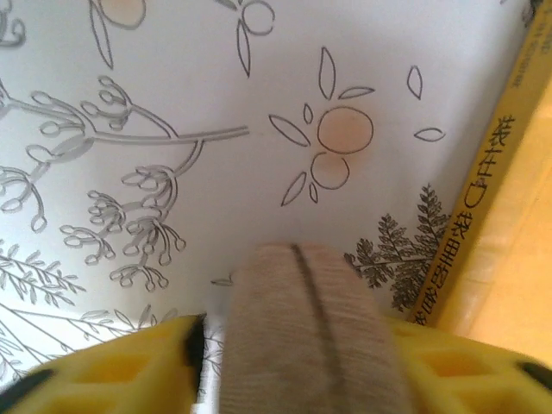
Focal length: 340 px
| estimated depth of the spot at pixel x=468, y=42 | 0.07 meters |
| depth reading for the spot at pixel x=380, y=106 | 0.08 meters |
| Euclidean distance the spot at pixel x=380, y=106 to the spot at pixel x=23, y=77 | 0.08 meters |
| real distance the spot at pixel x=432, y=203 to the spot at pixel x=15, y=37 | 0.10 meters |
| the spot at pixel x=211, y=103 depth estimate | 0.08 meters |
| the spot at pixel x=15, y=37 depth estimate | 0.07 meters |
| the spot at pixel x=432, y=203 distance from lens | 0.08 meters |
